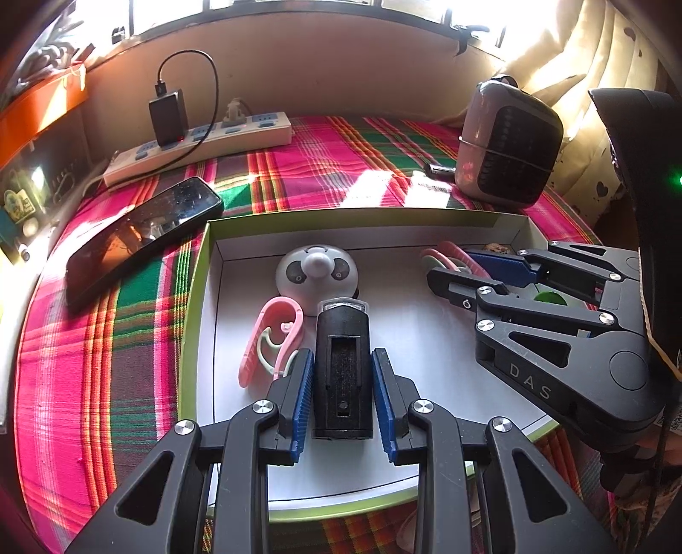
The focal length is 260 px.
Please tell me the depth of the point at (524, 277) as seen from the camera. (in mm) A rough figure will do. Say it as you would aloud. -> One hundred twenty-four millimetres
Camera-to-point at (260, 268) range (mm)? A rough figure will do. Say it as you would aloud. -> One hundred fifty-eight millimetres
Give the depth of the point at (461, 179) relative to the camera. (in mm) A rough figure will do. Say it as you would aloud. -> Two hundred twenty-nine millimetres
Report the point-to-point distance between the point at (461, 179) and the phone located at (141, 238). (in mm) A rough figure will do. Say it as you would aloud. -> Two hundred ninety-three millimetres
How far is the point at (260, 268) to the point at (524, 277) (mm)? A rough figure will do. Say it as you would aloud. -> One hundred fifty-eight millimetres
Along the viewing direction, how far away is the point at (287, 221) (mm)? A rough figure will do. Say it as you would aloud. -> One hundred forty-five millimetres
